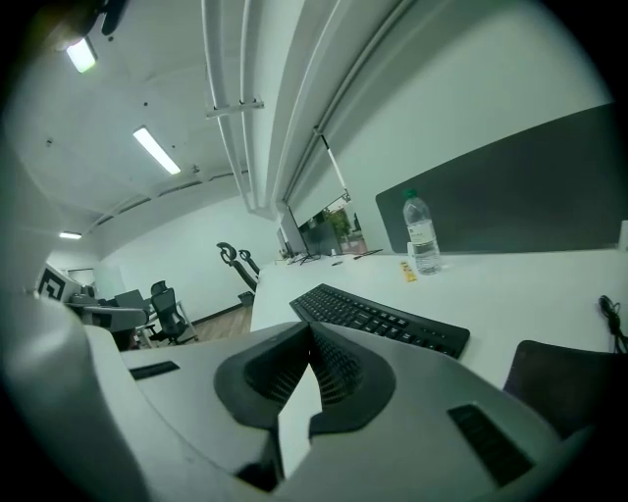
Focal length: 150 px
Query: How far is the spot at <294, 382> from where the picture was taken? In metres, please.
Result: The spot at <294, 382> sits about 0.076 metres away.
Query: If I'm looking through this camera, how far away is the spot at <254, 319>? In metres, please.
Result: I'd say 0.469 metres.
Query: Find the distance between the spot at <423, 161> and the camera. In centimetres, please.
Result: About 51.1 centimetres.
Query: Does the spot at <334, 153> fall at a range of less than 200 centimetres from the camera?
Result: yes
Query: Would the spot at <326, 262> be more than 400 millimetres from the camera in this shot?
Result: yes
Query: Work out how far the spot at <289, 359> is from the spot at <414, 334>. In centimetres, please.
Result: I get 18.8 centimetres.
